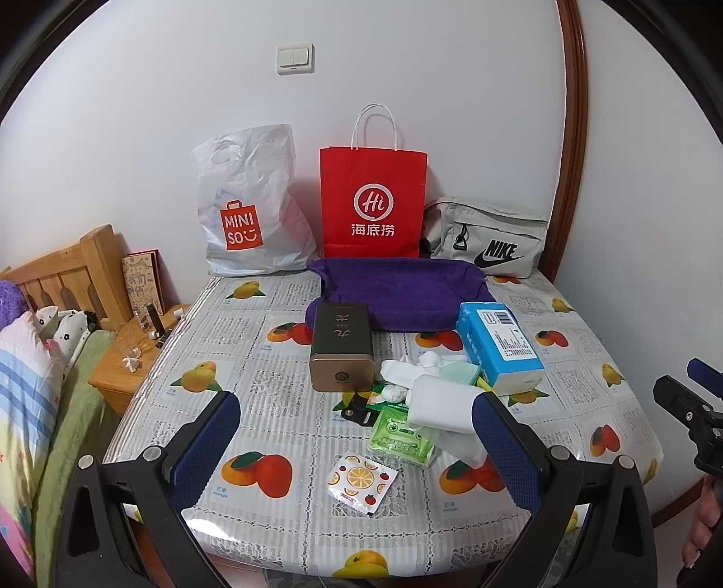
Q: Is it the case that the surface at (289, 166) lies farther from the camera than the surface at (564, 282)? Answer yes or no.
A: No.
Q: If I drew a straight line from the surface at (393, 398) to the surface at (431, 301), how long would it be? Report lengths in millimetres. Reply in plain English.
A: 267 mm or so.
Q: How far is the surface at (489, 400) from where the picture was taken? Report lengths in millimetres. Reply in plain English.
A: The camera is 96 mm from the surface at (489, 400).
